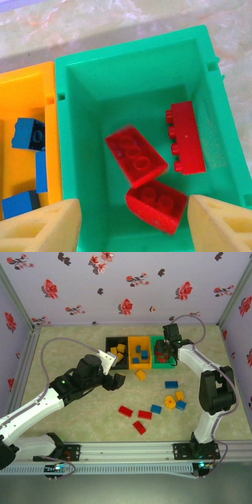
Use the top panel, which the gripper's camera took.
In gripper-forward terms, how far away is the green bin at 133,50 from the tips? 3.7 inches or so.
